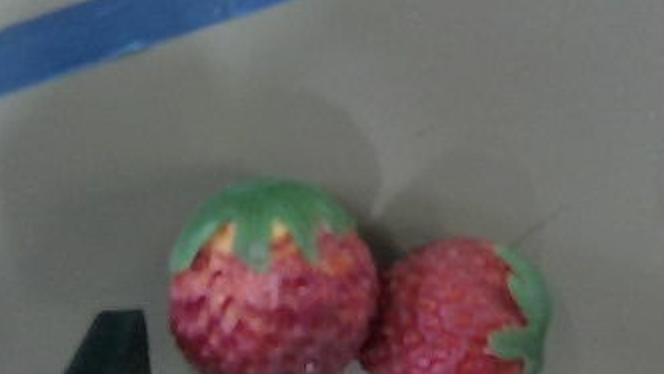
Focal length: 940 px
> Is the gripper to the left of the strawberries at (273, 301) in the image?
no
